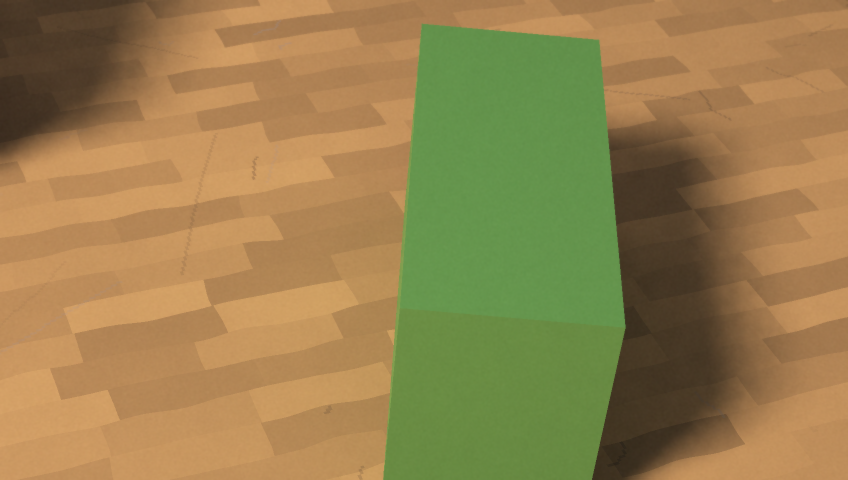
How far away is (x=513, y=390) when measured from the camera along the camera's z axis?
0.300m

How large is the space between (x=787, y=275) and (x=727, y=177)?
4.1 cm

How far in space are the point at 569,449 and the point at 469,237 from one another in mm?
47

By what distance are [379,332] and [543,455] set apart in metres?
0.064

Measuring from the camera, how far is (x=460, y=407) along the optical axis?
0.997ft

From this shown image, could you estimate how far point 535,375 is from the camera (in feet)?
0.976

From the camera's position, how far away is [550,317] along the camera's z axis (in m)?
0.289

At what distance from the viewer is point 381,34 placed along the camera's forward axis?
461 mm

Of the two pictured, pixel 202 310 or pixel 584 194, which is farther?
pixel 202 310

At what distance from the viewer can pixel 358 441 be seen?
1.095ft

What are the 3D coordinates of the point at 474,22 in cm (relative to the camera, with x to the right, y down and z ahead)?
(1.5, -6.6, 47.1)

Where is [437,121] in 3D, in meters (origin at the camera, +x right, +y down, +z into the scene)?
(0.003, -0.026, 0.336)

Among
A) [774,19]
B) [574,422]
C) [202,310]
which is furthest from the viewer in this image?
[774,19]

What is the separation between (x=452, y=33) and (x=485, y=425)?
10.3 cm

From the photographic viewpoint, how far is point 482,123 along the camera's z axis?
33.6 centimetres

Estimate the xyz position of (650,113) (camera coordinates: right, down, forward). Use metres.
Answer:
(0.064, -0.036, 0.440)

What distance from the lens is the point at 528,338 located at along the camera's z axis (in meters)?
0.292

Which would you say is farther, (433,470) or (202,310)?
(202,310)

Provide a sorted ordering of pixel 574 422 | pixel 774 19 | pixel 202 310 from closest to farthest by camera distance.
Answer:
1. pixel 574 422
2. pixel 202 310
3. pixel 774 19

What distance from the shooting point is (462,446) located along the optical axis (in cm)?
31.1

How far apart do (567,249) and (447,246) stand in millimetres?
24

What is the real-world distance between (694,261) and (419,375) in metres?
0.117

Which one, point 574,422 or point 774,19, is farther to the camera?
point 774,19
